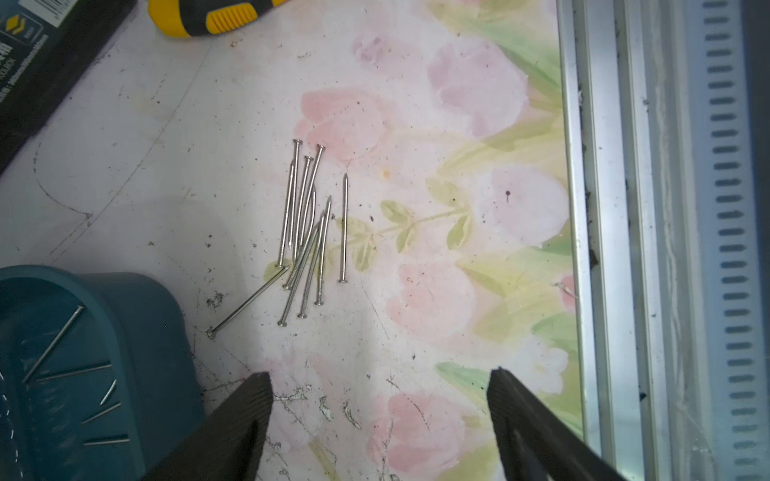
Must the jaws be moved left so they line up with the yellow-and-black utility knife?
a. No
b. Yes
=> b
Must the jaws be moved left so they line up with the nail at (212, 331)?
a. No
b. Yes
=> b
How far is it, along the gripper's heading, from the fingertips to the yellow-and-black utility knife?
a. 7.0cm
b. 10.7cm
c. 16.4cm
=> c
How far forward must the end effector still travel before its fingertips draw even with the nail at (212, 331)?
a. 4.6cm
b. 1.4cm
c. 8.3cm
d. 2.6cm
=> c
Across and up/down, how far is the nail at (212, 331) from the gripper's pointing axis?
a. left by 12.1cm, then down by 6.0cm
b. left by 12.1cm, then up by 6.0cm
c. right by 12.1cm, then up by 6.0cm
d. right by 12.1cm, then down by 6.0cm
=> a
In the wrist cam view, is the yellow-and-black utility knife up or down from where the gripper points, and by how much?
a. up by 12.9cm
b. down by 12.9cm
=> a
